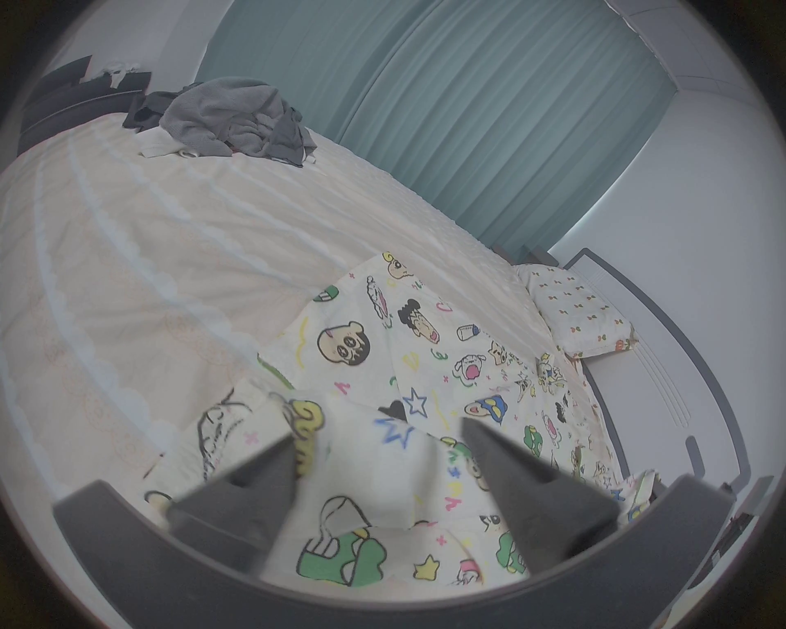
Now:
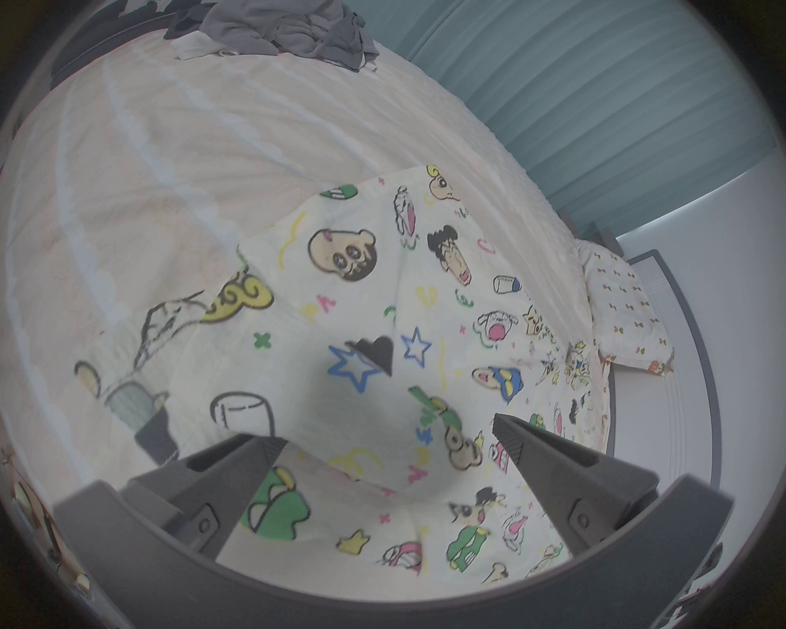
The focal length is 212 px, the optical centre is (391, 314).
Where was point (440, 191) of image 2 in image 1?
[397, 271]
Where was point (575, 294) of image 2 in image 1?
[527, 314]
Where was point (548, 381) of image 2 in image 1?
[527, 396]
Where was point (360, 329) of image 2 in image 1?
[375, 400]
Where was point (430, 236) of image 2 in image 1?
[400, 312]
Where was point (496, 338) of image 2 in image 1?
[473, 377]
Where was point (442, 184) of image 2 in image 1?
[397, 266]
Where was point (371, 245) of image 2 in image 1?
[361, 332]
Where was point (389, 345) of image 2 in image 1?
[401, 406]
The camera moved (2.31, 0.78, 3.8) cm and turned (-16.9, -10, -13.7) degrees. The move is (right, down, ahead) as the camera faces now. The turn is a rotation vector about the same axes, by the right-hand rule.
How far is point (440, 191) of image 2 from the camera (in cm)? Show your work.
Match in image 1: (397, 271)
Lens distortion: too large to triangulate
Depth by eye: about 20.3 cm
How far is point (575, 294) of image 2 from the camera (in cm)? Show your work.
Match in image 1: (527, 314)
Lens distortion: too large to triangulate
Depth by eye: about 49.2 cm
